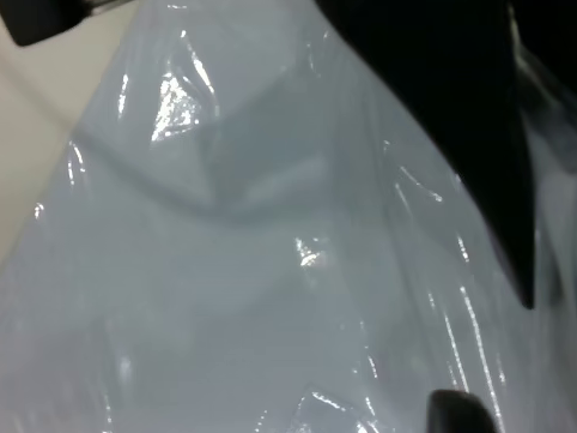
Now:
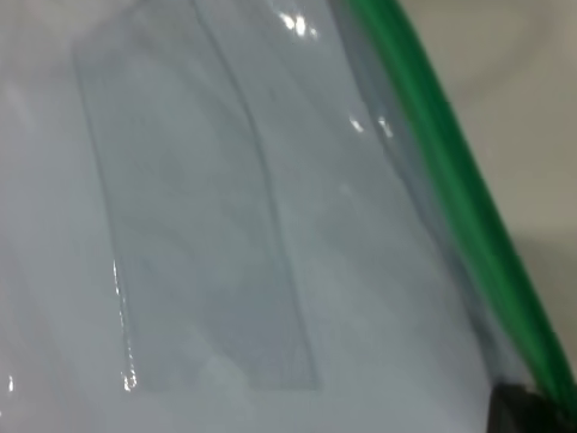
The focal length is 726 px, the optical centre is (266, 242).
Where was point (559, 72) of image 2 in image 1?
out of view
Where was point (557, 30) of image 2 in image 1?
out of view
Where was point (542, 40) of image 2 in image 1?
out of view
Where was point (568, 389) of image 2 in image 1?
on the gripper
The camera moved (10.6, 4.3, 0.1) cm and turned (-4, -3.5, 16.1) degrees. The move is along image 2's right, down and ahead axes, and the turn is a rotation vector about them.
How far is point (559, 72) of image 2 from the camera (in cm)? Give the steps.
In image 1: out of view, so can't triangulate
Estimated depth ≈ 19.0 cm
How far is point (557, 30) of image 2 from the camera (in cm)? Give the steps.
In image 1: out of view, so can't triangulate
Estimated depth ≈ 19.0 cm
